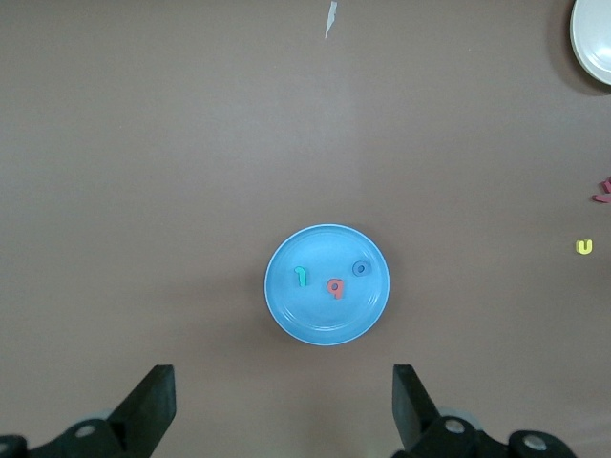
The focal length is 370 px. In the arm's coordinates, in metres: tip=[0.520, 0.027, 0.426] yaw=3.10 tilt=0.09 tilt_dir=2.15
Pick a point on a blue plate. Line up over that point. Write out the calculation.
Blue plate: pixel (327, 279)
Spot straight below the gripper: (288, 228)
Offset right in the picture ≈ 0.062 m
Offset up in the picture ≈ -0.082 m
Picture right, in the arm's axes = (cos(yaw), sin(yaw)) = (cos(3.10), sin(3.10)) = (-0.999, 0.042)
Picture up, in the arm's axes = (-sin(yaw), cos(yaw)) = (-0.042, -0.999)
Move = offset right × picture right + offset up × picture up = 0.062 × (-0.999, 0.042) + (-0.082) × (-0.042, -0.999) = (-0.058, 0.085) m
Target = tip + move = (0.520, 0.027) + (-0.058, 0.085) = (0.462, 0.112) m
Length of the move = √((-0.058)² + 0.085²) = 0.103 m
Already lined up (within 0.02 m)? 0.103 ≥ 0.02, so no
